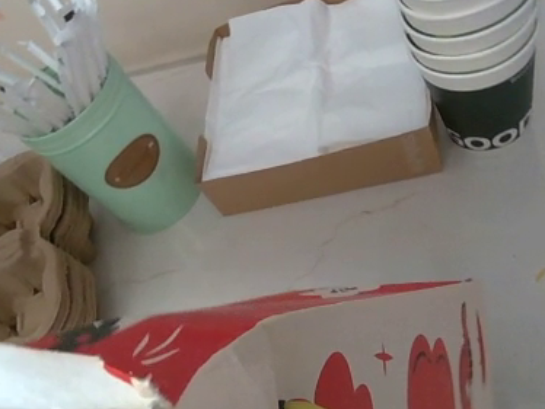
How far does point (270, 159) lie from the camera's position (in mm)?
497

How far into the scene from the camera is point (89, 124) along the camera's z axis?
18.17 inches

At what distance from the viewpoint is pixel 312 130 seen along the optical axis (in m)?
0.494

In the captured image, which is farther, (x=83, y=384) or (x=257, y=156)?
(x=257, y=156)

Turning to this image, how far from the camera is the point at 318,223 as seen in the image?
49.8 centimetres

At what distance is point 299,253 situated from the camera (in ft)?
1.605

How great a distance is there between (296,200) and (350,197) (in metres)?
0.049

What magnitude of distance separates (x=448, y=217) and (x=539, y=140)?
96 mm

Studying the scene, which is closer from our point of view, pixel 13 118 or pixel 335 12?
pixel 13 118

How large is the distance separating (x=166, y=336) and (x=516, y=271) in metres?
0.379

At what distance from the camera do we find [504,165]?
0.454m

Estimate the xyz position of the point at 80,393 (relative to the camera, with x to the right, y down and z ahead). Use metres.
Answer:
(-0.024, 0.023, 0.069)

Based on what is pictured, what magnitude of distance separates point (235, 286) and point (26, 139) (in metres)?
0.211

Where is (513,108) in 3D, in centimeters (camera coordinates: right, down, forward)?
(17.5, -7.0, 41.7)

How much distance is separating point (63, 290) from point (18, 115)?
0.142 m

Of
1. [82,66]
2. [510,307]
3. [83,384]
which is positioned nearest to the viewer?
[83,384]

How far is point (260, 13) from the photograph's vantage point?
0.593 meters

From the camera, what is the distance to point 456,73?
38.4cm

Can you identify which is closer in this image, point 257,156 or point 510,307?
point 510,307

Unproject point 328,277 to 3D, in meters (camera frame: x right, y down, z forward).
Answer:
(0.046, 0.059, 0.465)

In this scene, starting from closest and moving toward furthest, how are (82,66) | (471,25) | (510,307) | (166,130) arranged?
(471,25), (510,307), (82,66), (166,130)

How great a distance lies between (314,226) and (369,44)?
176mm

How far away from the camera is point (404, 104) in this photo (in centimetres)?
46.6
